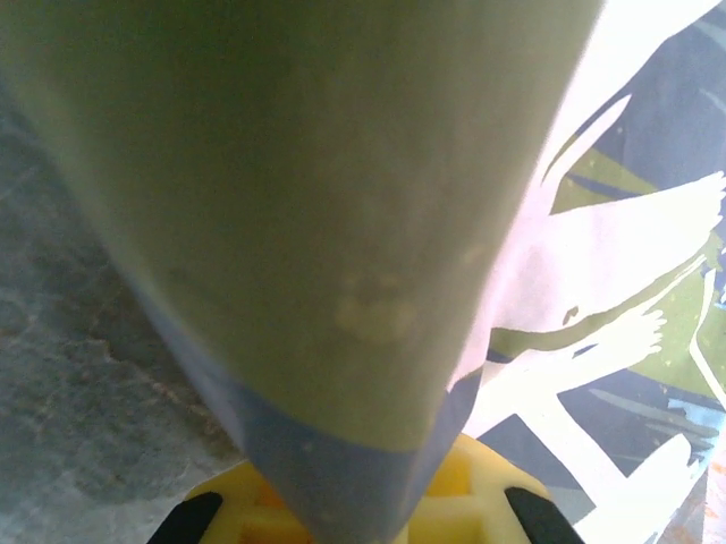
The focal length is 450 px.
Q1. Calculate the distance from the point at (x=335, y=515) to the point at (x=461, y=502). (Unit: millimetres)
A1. 17 millimetres

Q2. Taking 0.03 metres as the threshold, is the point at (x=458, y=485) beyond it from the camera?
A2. yes

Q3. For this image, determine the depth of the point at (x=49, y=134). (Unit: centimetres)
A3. 6.3 centimetres

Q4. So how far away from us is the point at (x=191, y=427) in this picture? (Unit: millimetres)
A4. 85 millimetres

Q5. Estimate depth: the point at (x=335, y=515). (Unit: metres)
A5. 0.058 metres

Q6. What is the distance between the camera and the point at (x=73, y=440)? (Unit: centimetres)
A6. 7.4 centimetres

